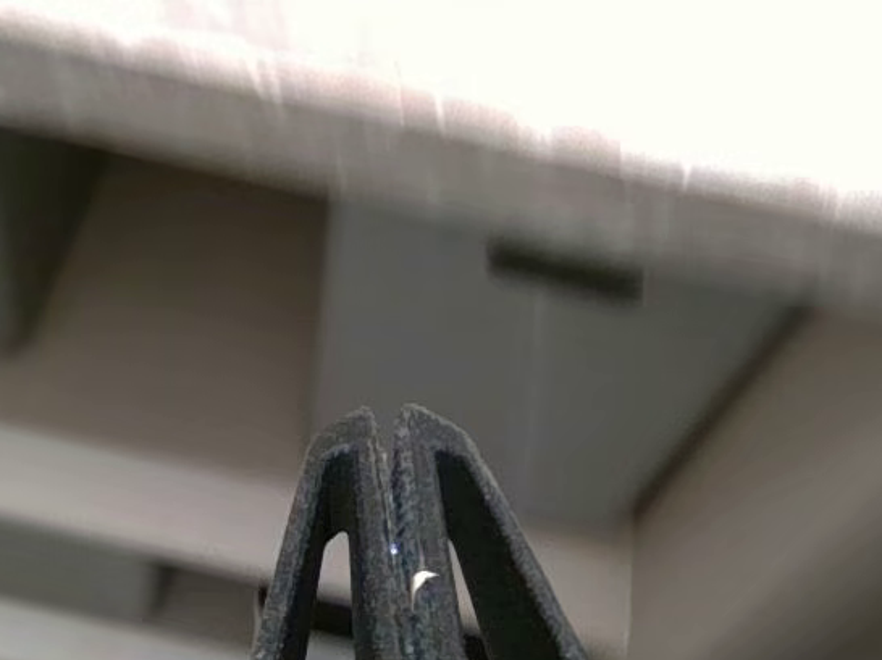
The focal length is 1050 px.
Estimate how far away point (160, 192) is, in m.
0.86
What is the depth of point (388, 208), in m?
0.50
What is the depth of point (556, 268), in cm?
51.7
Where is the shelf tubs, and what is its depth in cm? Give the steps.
Location: (538, 362)
Edge pixels: (319, 333), (701, 419)
Span in the image = √((701 − 319)² + (419 − 333)²) = 392 px
True span ≈ 22.4 cm
Distance = focal length × true span ÷ span in the image = 1050 × 22.4 ÷ 392 = 60.0 cm
